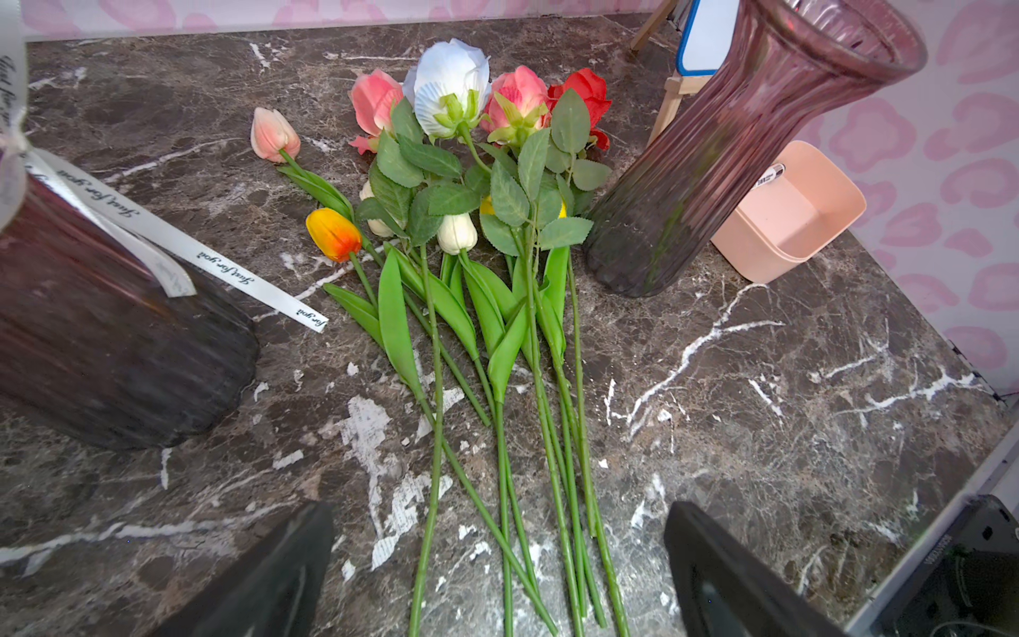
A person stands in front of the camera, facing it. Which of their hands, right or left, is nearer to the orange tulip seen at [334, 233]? right
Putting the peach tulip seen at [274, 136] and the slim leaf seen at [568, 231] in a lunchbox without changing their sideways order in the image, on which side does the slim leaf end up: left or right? right
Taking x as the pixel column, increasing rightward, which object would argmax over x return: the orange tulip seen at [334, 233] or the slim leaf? the slim leaf
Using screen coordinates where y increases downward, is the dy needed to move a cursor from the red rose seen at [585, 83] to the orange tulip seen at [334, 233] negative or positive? positive
